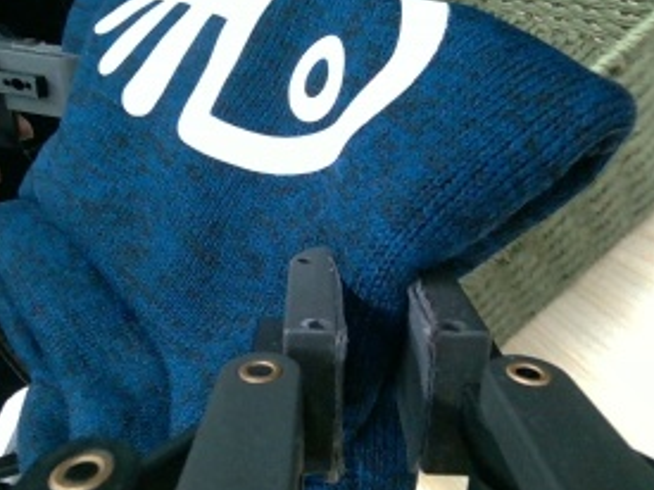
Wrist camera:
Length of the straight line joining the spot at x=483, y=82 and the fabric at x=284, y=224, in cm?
6.5cm

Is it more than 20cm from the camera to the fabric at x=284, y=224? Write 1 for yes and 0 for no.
0

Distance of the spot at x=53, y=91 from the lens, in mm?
200mm

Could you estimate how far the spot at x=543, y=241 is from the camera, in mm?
245mm

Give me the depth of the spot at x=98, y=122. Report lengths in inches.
7.4in

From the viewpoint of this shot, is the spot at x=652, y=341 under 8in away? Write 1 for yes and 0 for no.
0

